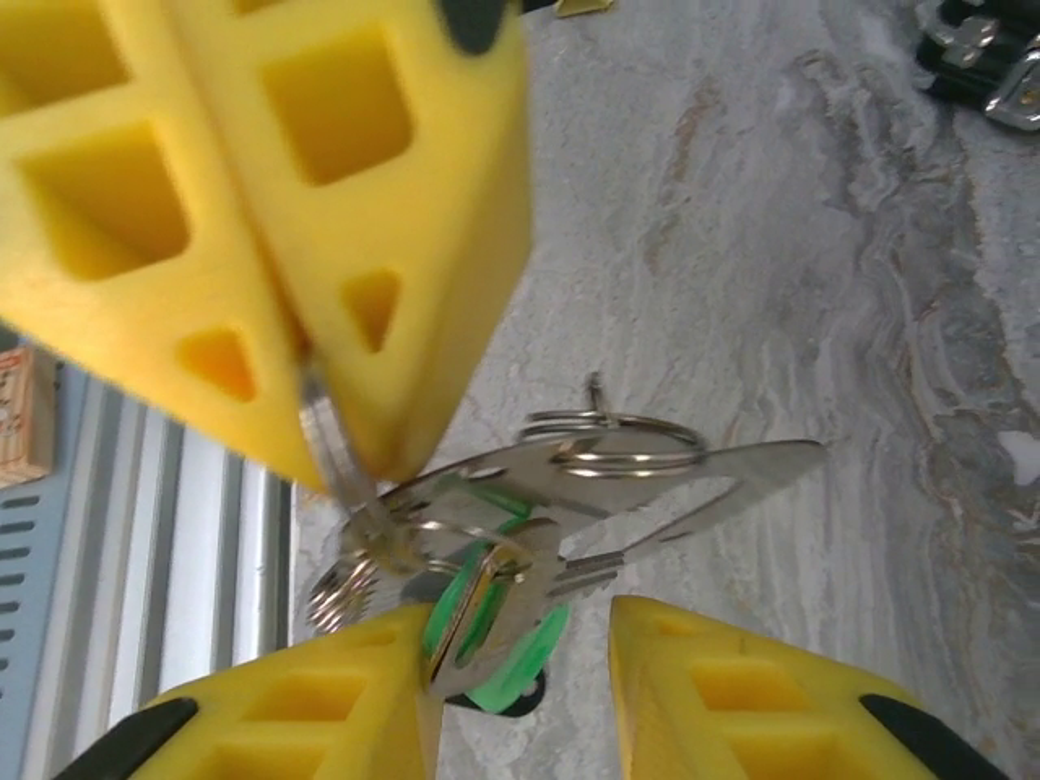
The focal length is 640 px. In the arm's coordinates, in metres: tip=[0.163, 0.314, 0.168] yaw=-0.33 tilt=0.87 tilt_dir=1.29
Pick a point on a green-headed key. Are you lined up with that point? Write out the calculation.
Green-headed key: pixel (507, 658)
Spot straight below the gripper: (529, 631)
Gap right in the image ~ -0.004 m
Gap up in the image ~ -0.004 m
Image right, in the arm's axes = (cos(yaw), sin(yaw)) = (cos(-0.33), sin(-0.33)) = (0.946, -0.324)
Image up, in the arm's axes = (-sin(yaw), cos(yaw)) = (0.324, 0.946)
Move = gap right * image right + gap up * image up = -0.004 * (0.946, -0.324) + (-0.004) * (0.324, 0.946) = (-0.005, -0.002) m
New position = tip + move = (0.163, 0.314) + (-0.005, -0.002) = (0.158, 0.312) m
Distance to move = sqrt((-0.005)**2 + (-0.002)**2) = 0.005 m
Lined up (within 0.02 m)? 0.005 < 0.02, so yes
